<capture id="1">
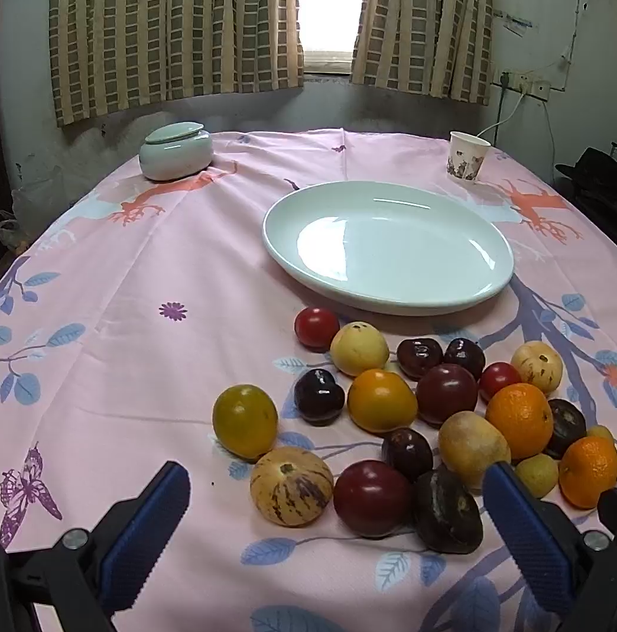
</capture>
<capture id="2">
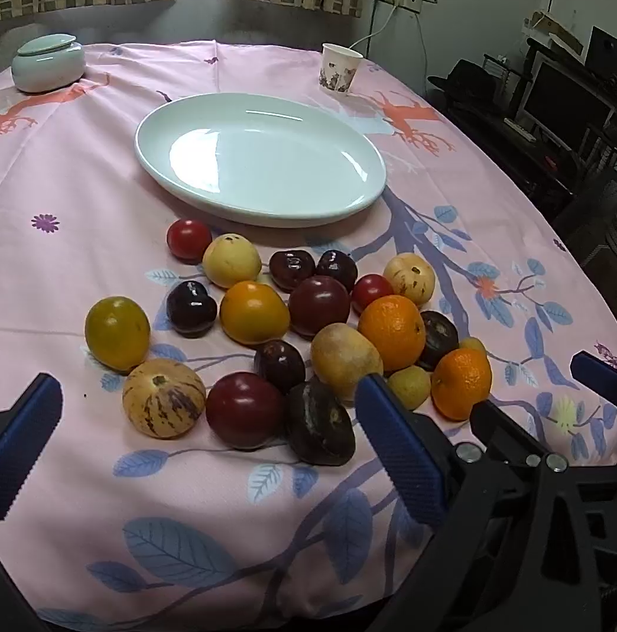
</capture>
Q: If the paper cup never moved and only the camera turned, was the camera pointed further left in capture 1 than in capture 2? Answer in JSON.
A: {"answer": "yes"}
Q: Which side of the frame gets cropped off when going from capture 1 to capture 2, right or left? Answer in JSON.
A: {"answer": "left"}
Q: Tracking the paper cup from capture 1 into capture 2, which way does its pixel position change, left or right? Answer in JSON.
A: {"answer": "left"}
